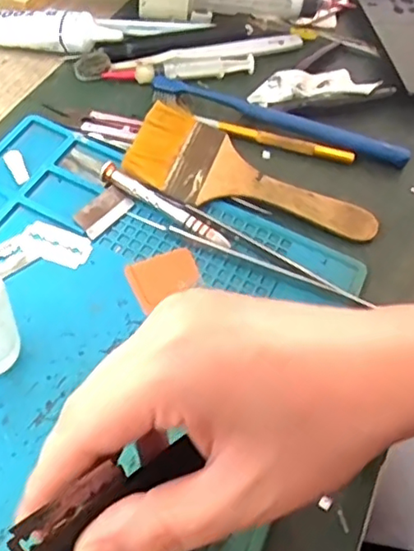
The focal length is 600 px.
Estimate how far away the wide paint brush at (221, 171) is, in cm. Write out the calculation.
Opposite edges: (144, 118), (369, 241)
True span parallel to the image plane ≈ 16.6 cm
Span in the image = √((369 - 144)² + (241 - 118)²) = 256 px
Depth = focal length · true span / span in the image = 600 · 16.6 / 256 = 38.9 cm
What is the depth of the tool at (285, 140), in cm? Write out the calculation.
Opposite edges: (200, 121), (355, 159)
True span parallel to the image plane ≈ 11.3 cm
Span in the image = √((355 - 200)² + (159 - 121)²) = 160 px
Depth = focal length · true span / span in the image = 600 · 11.3 / 160 = 42.4 cm
